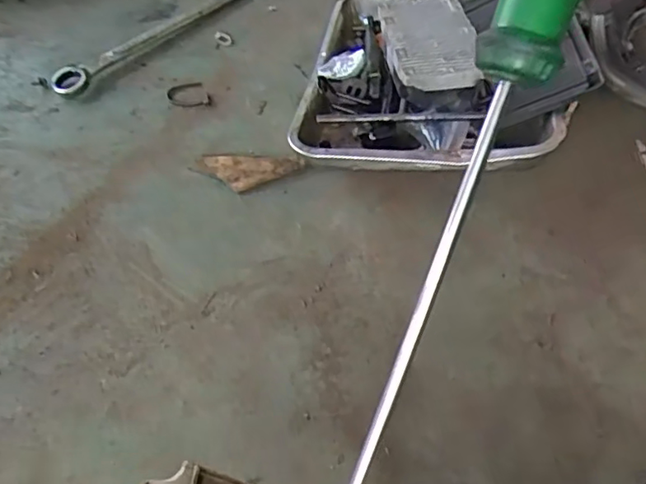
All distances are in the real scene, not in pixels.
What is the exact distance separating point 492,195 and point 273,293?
0.280 meters

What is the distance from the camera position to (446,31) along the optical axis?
0.720 metres

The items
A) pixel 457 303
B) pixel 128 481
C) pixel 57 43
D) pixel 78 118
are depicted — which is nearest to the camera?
pixel 128 481

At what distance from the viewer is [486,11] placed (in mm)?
821

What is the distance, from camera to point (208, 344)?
57.5 cm

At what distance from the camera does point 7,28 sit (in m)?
0.949

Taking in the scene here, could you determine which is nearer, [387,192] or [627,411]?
[627,411]

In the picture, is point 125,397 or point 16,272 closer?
point 125,397

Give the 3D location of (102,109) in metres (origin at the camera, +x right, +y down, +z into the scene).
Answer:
(-0.302, -0.181, 0.827)

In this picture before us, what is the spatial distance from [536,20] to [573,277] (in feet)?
1.525

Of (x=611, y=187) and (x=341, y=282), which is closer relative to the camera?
(x=341, y=282)

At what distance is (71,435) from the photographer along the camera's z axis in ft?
1.717

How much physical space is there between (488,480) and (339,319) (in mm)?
194

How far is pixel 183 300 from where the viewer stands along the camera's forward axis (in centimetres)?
61.1

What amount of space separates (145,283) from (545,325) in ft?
1.317

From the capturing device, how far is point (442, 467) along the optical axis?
500mm

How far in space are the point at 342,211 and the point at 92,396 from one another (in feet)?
1.038

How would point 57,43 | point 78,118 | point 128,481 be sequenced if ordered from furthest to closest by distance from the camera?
point 57,43, point 78,118, point 128,481

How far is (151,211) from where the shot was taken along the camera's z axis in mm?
704

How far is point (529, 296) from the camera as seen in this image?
59.6cm

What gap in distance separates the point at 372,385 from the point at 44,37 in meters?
0.766

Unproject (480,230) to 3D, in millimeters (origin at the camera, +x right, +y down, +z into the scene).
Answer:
(171, -12, 654)

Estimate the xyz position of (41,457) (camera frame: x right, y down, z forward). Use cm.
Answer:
(-23.8, 18.2, 51.1)
